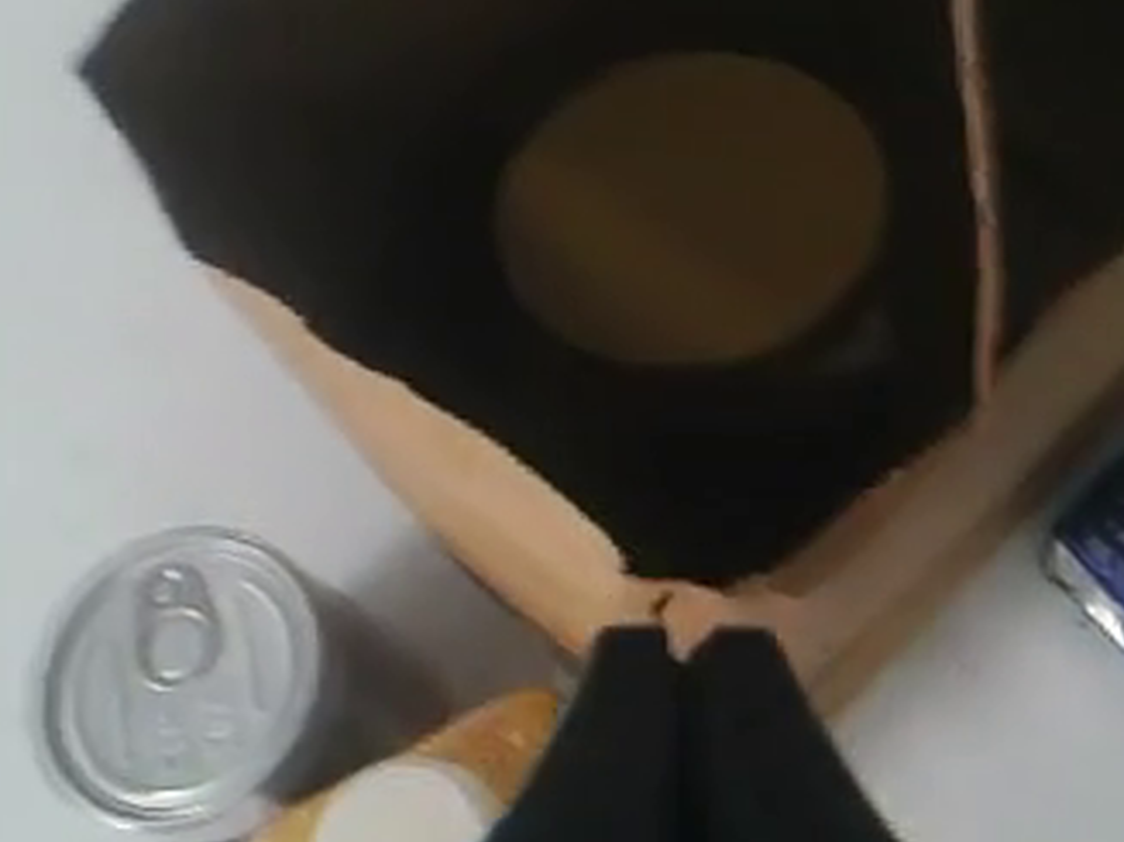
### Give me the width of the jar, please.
Approximately 9.3 cm

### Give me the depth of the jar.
Approximately 39.4 cm

